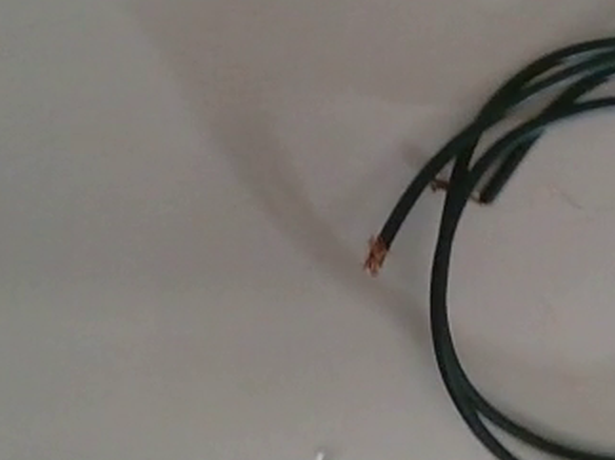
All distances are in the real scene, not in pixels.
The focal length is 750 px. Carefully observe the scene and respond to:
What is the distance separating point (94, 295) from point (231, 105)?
49 mm

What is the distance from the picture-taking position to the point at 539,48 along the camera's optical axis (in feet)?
0.521

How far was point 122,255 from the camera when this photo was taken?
0.159m

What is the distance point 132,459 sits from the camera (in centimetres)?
16.3

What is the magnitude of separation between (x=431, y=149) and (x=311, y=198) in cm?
2.8

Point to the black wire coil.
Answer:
(442,303)

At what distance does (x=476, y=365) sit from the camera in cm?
16.5

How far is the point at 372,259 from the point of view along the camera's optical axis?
0.158 metres

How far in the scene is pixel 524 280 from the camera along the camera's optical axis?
163mm

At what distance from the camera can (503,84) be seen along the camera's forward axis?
0.522 ft

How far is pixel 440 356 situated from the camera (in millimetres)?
155

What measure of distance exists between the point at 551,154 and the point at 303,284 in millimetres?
61

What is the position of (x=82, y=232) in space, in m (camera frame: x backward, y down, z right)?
(-0.158, 0.001, -0.047)

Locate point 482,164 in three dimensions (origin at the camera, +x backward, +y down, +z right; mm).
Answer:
(-156, -14, 37)

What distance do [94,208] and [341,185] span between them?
0.052m
